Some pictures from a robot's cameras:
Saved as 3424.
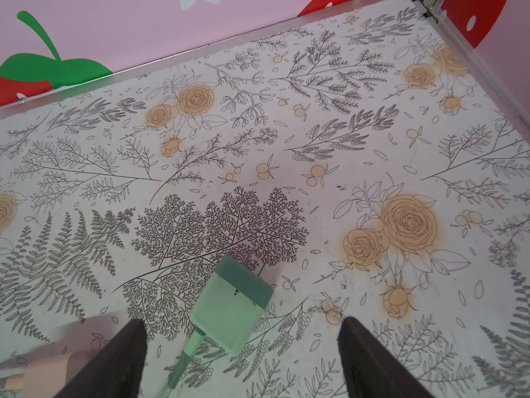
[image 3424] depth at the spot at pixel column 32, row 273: 0.20 metres
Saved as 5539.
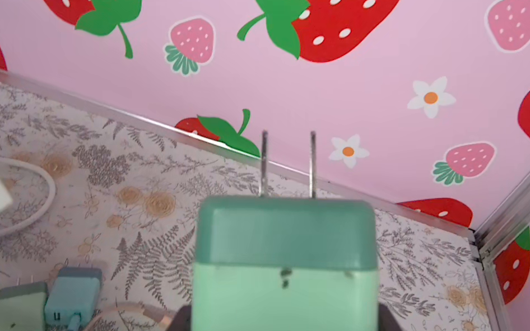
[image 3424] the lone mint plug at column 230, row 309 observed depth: 0.17 metres
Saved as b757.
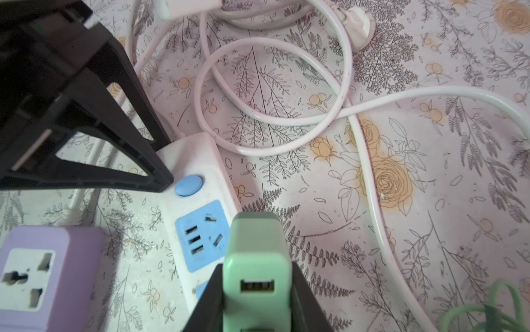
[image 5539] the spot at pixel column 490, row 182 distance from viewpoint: 0.58 metres
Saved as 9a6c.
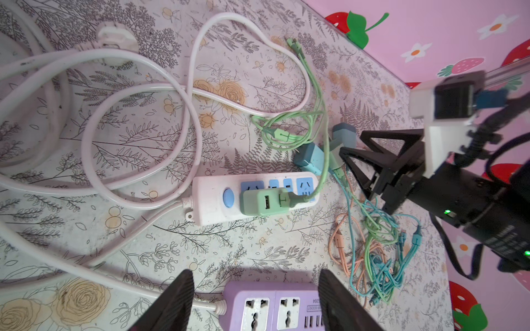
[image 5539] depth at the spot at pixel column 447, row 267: 0.57 metres
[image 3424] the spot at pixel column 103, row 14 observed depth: 0.25 metres
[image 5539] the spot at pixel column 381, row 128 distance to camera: 0.56 metres
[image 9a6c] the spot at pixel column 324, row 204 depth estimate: 0.33 metres
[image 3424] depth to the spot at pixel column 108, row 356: 0.07 metres
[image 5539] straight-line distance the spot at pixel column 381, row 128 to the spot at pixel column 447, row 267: 0.21 metres
